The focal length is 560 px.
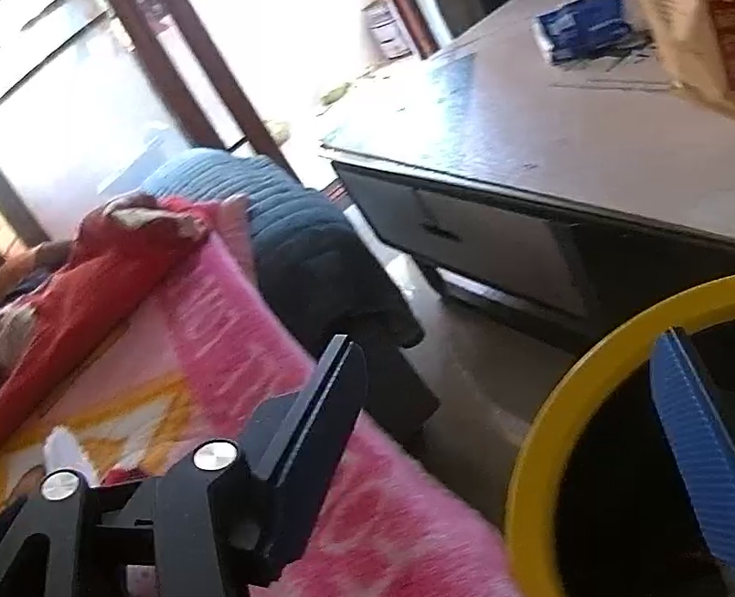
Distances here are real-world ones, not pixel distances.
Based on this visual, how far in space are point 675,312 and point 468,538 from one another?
0.603 feet

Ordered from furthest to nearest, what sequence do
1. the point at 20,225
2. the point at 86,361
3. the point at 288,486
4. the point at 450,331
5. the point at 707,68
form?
the point at 20,225, the point at 450,331, the point at 86,361, the point at 707,68, the point at 288,486

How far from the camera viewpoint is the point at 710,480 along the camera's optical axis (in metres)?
0.07

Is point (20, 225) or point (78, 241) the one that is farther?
point (20, 225)

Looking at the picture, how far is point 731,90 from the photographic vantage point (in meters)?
0.47

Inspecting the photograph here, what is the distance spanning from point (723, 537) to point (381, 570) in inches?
8.01

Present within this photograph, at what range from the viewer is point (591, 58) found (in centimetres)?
78.5

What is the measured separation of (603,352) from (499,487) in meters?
0.64

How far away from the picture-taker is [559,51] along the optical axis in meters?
0.82

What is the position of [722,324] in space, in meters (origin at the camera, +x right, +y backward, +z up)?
(0.212, -0.293, -0.022)

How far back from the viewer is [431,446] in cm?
101.8

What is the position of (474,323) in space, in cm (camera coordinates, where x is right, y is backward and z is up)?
(22.3, -117.7, -5.3)

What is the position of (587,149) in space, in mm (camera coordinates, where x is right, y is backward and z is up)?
(261, -620, 177)

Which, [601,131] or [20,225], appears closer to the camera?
[601,131]

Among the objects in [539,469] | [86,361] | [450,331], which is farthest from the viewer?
[450,331]

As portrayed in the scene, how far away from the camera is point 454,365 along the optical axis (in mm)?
1128

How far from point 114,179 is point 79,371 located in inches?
49.23

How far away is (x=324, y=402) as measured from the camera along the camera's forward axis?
10.3 cm

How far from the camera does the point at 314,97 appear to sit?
2.80 m

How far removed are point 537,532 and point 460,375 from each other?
841 millimetres

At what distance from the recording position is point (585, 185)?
577mm

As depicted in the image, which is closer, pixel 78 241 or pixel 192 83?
pixel 78 241

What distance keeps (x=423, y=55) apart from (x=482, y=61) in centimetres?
104.1
